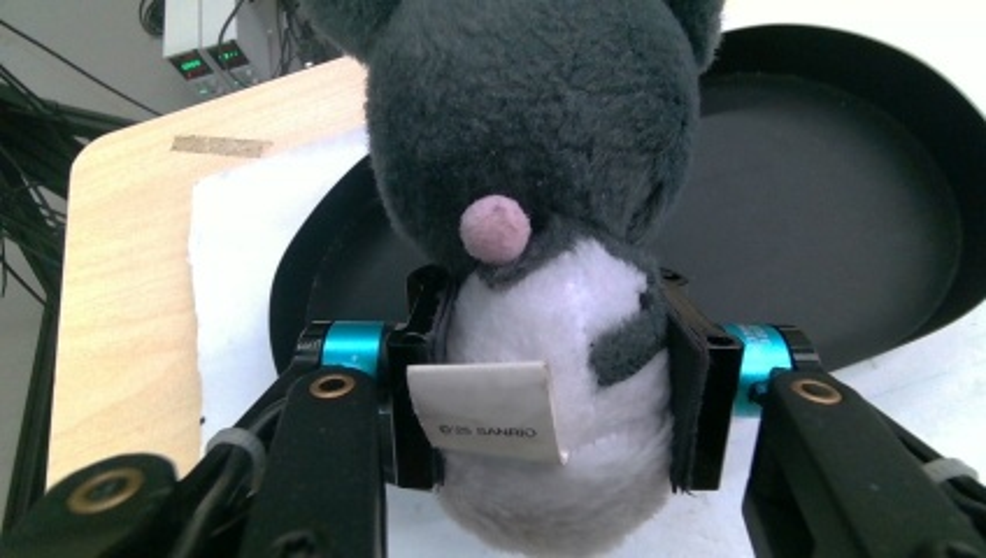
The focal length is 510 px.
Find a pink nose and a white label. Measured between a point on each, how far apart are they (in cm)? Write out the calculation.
Pink nose: pixel (494, 226), depth ≈ 7.4 cm
White label: pixel (480, 401), depth ≈ 7.3 cm
Difference across the image ≈ 2.5 cm
Depth difference = 7.4 − 7.3 = 0.1 cm
Total distance = √(difference across the image² + depth difference²) = √(2.5² + 0.1²) = 2.5 cm
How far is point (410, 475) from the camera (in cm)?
8.4
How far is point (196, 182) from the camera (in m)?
0.297
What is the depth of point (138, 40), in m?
1.382
